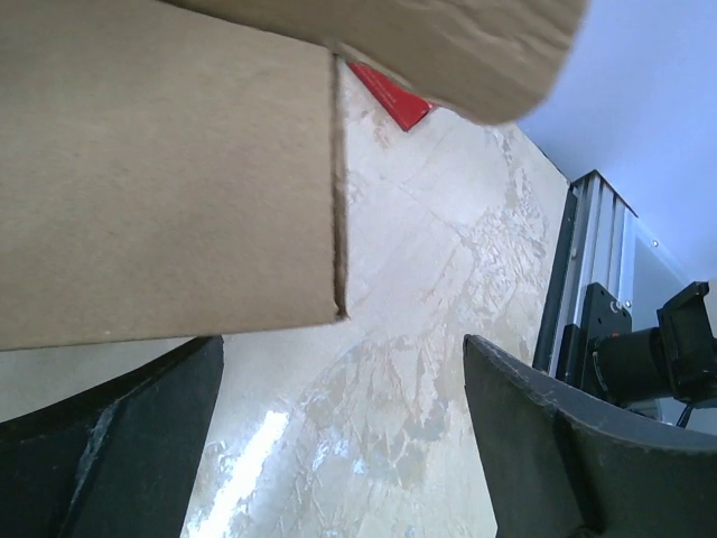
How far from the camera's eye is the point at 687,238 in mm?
615

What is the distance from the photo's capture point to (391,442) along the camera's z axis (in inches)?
11.36

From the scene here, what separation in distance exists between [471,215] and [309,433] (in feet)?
0.85

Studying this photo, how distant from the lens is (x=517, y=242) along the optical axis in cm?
45.0

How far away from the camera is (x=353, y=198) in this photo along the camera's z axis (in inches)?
13.62

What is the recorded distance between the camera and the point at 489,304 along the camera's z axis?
392 mm

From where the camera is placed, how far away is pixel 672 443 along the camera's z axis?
0.206ft

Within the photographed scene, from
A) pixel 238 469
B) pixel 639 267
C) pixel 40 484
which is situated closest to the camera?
pixel 40 484

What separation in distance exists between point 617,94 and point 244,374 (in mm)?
536

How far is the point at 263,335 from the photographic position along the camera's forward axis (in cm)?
26.6

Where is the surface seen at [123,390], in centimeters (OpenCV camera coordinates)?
(-5.2, 2.5, 9.3)

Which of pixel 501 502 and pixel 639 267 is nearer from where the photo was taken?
pixel 501 502

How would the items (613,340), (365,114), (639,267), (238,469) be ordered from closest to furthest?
(238,469), (365,114), (613,340), (639,267)

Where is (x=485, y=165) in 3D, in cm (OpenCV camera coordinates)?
(12.9, -11.6, 47.0)

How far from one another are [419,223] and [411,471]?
0.20m

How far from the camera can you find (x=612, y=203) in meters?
0.60

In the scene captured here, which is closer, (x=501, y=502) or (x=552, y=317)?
(x=501, y=502)

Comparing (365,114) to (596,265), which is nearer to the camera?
(365,114)

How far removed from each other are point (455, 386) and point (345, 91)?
0.876 feet

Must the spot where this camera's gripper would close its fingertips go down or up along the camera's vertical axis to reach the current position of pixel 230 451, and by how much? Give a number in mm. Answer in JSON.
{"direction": "down", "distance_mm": 71}

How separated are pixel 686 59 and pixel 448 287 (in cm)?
38.5

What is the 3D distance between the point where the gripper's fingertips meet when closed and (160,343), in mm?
134

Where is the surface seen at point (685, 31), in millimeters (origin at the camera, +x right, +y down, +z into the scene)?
(337, -253, 456)

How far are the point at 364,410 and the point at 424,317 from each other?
0.09 m

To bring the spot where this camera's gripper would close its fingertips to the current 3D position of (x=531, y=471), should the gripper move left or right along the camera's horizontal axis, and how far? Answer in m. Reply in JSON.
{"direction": "right", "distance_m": 0.043}

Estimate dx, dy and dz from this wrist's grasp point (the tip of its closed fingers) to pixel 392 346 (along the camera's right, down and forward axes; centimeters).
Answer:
(2.8, 2.9, 16.8)

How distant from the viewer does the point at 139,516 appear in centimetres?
9.2
